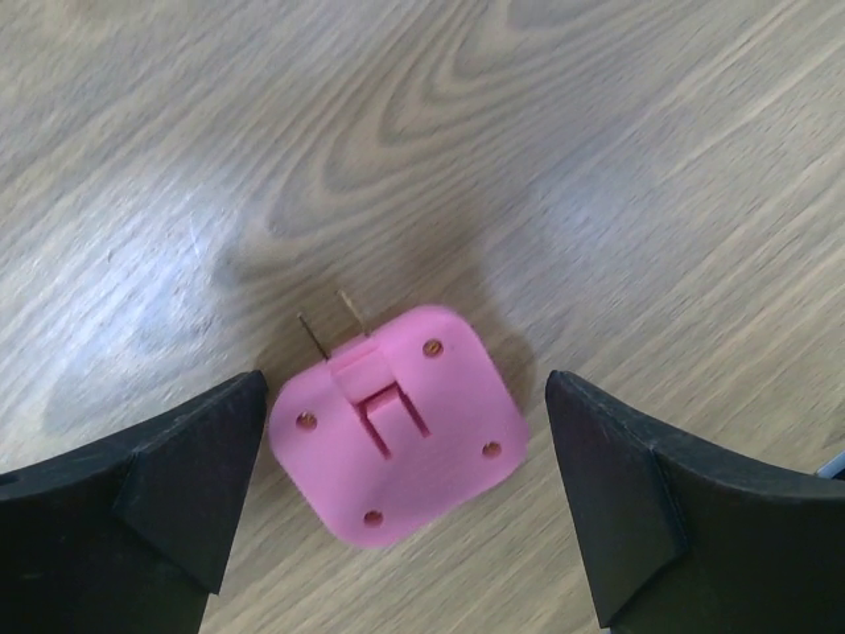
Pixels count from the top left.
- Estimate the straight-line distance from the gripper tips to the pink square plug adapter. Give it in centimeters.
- 1.4 centimeters.
